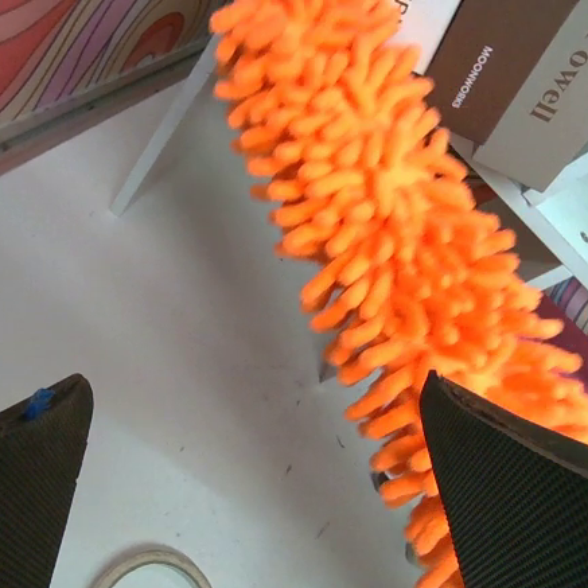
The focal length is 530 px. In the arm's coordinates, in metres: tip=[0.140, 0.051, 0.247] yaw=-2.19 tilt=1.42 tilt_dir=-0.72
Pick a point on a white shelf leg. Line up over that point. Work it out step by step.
White shelf leg: pixel (194, 84)
Spot straight below the gripper: (42, 511)
Error right in the image ~ 0.007 m
Error up in the image ~ 0.231 m
Image right, in the arm's axes = (cos(yaw), sin(yaw)) = (cos(-2.19), sin(-2.19)) = (-0.580, -0.814)
Image up, in the arm's axes = (-sin(yaw), cos(yaw)) = (0.814, -0.580)
Move = error right * image right + error up * image up = 0.007 * (-0.580, -0.814) + 0.231 * (0.814, -0.580) = (0.184, -0.140) m
Goal = tip + move = (0.140, 0.051) + (0.184, -0.140) = (0.324, -0.089) m
Distance to move = sqrt(0.184**2 + (-0.140)**2) = 0.231 m
Lined up before the move (within 0.02 m)? 0.231 >= 0.02, so no
